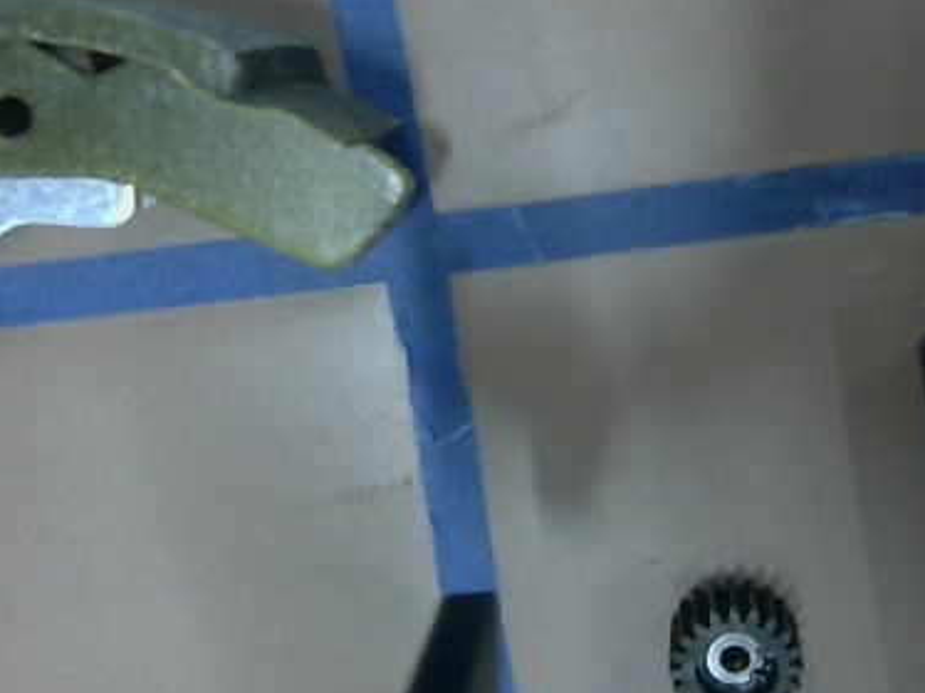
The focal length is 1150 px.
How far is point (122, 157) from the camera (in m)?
0.163
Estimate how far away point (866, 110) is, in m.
0.178
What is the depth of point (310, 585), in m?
0.195
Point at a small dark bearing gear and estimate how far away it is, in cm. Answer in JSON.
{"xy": [733, 629], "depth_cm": 18.7}
